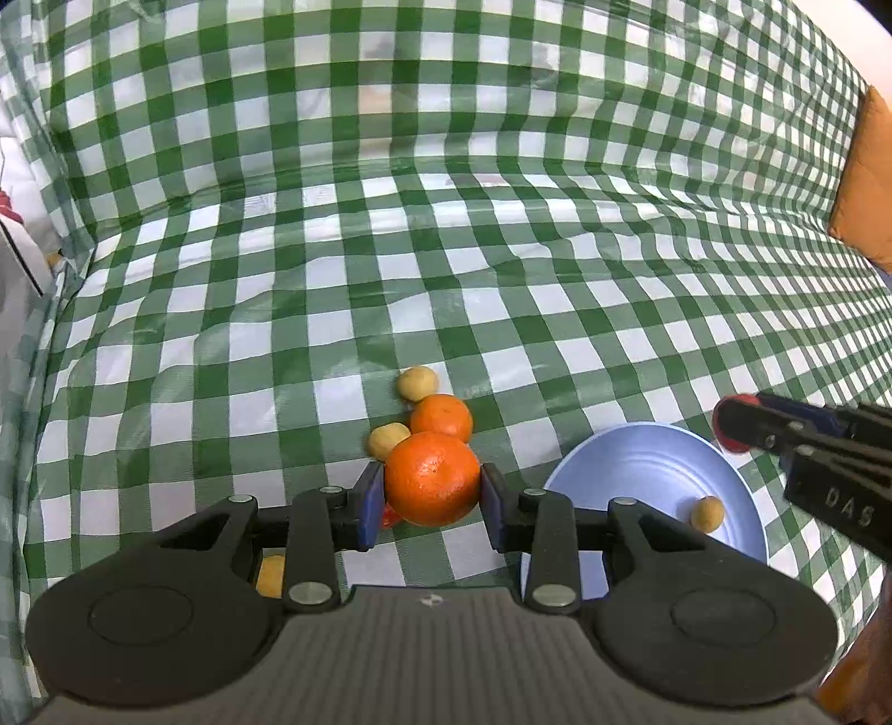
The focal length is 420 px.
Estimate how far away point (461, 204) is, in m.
0.388
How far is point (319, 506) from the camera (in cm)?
9.2
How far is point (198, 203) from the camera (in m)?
0.361
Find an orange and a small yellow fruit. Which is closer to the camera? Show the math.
Orange: pixel (432, 474), depth ~ 13.5 cm
Small yellow fruit: pixel (416, 383), depth ~ 27.1 cm
Compare the depths: 13.5 < 27.1
Answer: orange
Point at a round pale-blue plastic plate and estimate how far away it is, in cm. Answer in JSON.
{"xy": [658, 464], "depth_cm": 26.5}
